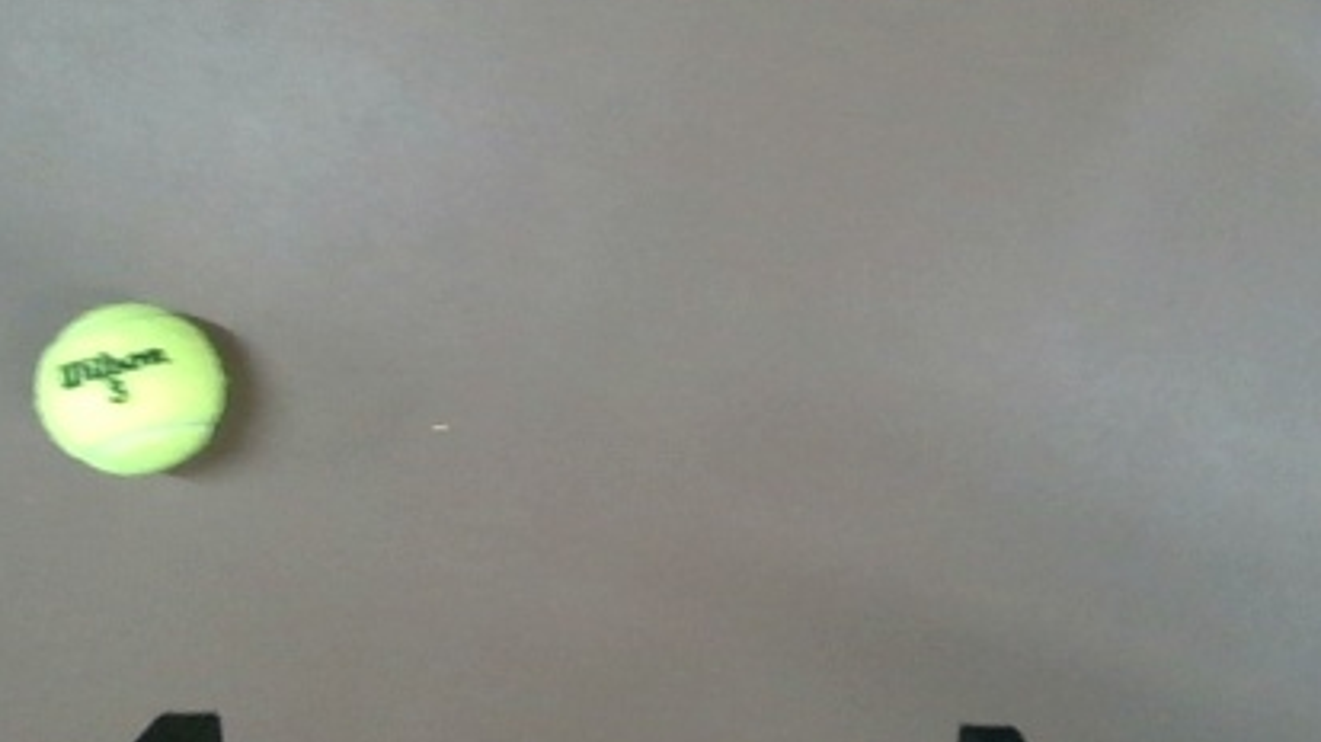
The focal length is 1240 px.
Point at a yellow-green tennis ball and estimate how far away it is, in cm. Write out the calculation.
Position in the image: (129, 388)
Edge pixels: (36, 390), (225, 390)
Apparent size = 225 − 36 = 189 px
Physical size ≈ 7.1 cm
Depth = focal length × physical size ÷ apparent size = 1240 × 7.1 ÷ 189 = 46.6 cm
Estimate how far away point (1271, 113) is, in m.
0.541
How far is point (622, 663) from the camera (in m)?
0.545
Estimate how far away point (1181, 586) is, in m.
0.548
